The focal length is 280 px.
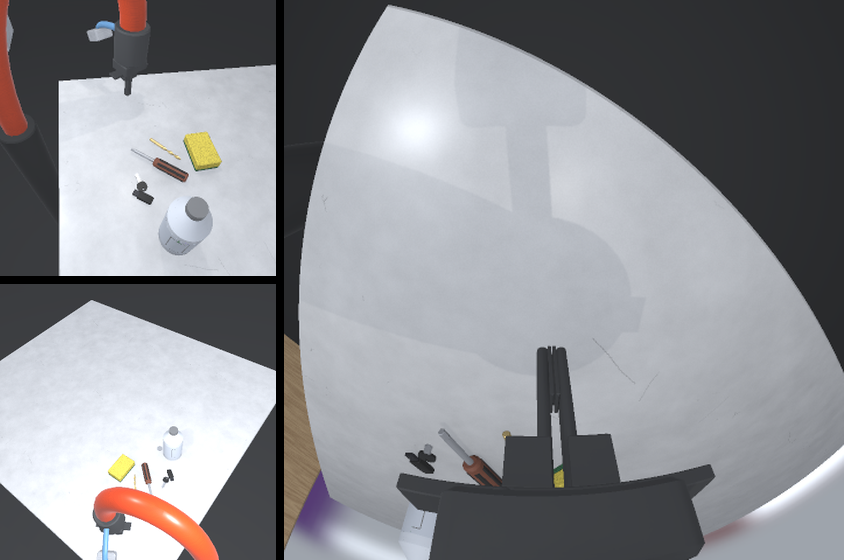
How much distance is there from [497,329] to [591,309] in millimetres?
60

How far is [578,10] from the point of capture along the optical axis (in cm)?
69.0

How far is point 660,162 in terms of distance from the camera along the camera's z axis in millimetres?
131

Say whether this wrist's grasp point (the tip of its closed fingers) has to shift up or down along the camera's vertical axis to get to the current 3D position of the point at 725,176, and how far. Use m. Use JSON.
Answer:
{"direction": "up", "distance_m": 0.462}

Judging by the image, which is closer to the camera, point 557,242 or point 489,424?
point 557,242

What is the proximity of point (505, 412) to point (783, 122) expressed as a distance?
1.502 metres

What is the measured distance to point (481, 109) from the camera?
0.379 ft

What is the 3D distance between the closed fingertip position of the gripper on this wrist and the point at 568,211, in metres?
0.073

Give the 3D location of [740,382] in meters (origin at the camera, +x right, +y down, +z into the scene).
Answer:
(0.164, 0.092, 0.213)

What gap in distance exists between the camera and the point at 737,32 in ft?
2.301

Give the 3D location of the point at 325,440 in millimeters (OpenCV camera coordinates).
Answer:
(-344, 241, 260)

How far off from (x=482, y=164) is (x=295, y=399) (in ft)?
6.496

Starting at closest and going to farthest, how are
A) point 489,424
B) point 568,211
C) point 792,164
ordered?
point 568,211 < point 489,424 < point 792,164

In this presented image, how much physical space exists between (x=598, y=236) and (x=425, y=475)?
369 mm

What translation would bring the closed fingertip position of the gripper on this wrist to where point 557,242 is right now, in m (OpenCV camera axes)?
(0.003, -0.058, 0.012)

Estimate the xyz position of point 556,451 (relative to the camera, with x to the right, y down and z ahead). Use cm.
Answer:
(-0.4, 16.7, 24.1)

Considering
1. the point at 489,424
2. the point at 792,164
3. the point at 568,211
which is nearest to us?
the point at 568,211

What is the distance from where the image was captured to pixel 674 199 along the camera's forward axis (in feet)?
0.461

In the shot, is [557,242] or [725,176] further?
[725,176]

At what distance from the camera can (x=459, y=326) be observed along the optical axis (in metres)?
0.170

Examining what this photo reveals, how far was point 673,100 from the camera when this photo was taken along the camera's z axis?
33.87 inches

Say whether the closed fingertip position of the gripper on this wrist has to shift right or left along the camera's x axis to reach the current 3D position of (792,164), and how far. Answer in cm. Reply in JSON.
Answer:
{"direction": "right", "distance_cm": 110.8}

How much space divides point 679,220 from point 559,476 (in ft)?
0.866

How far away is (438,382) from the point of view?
0.633ft

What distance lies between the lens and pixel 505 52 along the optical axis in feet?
0.337

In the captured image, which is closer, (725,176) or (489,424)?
(489,424)

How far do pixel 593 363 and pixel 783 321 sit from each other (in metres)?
0.166
